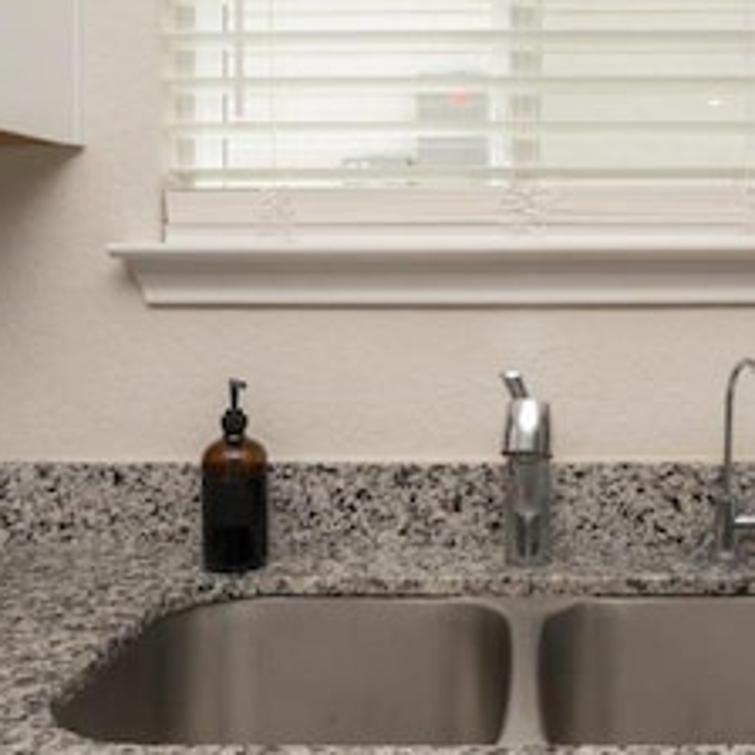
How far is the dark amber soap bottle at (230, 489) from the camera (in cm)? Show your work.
Edge pixels: (235, 378), (234, 575)
True size ≈ 23.8 cm
Size in the image = √((235 - 234)² + (575 - 378)²) = 197 px
Focal length ≈ 1030 px
Distance from the camera = focal length × true size / size in the image = 1030 × 23.8 / 197 = 124.4 cm
